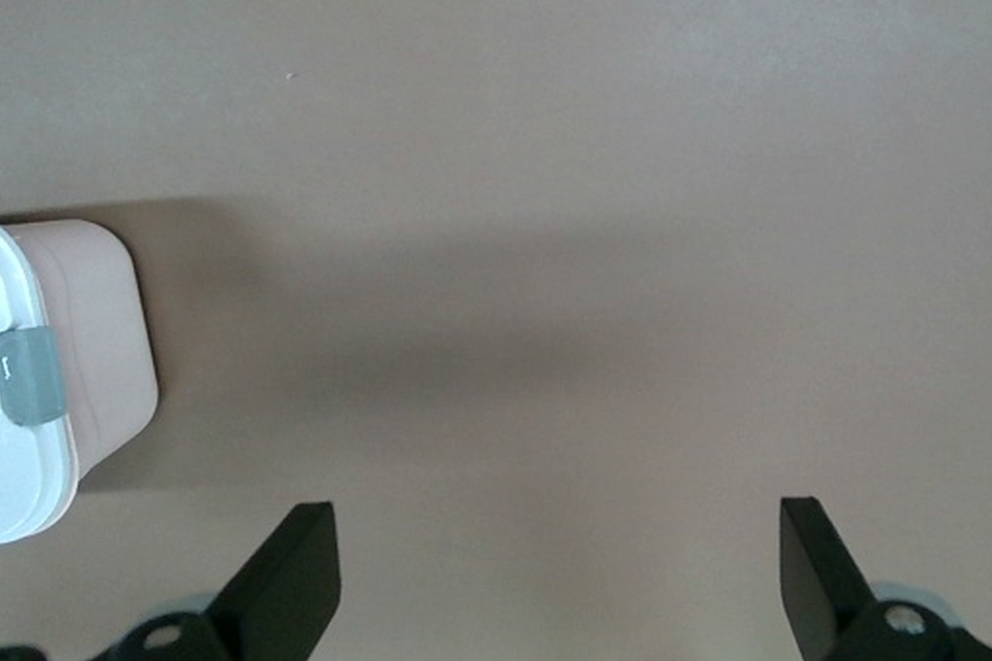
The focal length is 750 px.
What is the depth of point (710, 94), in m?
0.581
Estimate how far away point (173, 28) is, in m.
0.602
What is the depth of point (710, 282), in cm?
60.6
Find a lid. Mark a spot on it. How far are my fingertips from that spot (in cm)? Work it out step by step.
Where the fingertips would meet: at (559, 514), depth ≈ 16.4 cm
Lid: at (30, 446), depth ≈ 50.6 cm
Ahead = object depth - fingertip depth = 50.6 - 16.4 = 34.2 cm
Right of the fingertips ≈ -38.4 cm
Down from the fingertips ≈ 8.0 cm
Straight-line distance = √(ahead² + right² + down²) = √(34.2² + (-38.4)² + 8.0²) = 52.0 cm
